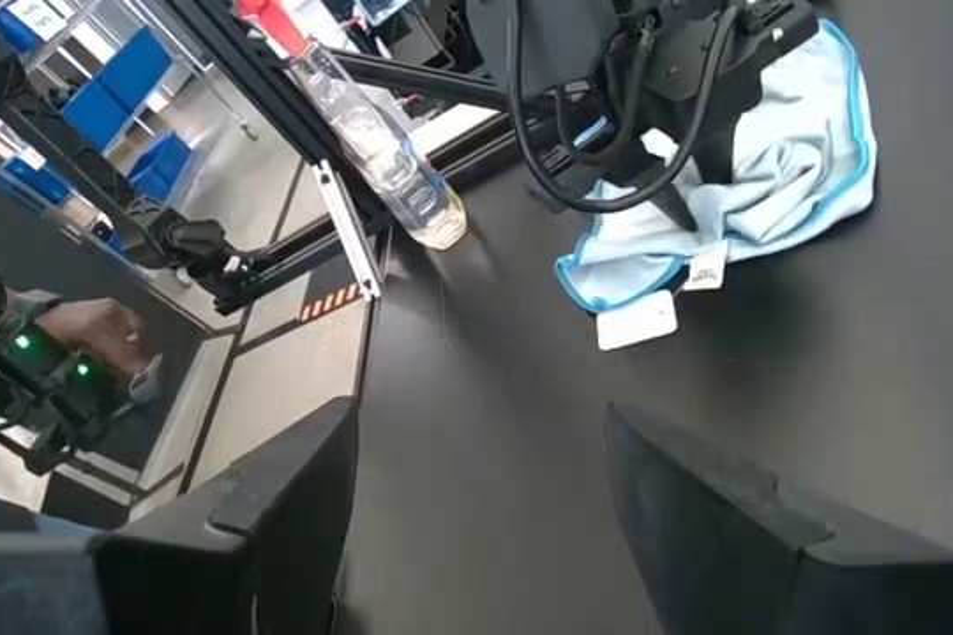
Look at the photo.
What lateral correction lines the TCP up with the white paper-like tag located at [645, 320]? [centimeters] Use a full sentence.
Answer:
For the fingers to line up with the white paper-like tag located at [645, 320], the hand should shift 12.9 cm to the right.
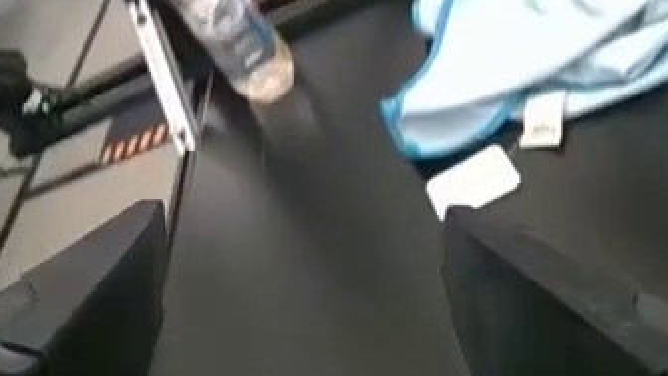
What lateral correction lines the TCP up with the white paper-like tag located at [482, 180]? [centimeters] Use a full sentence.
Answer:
For the fingers to line up with the white paper-like tag located at [482, 180], the hand should shift 13.2 cm to the right.
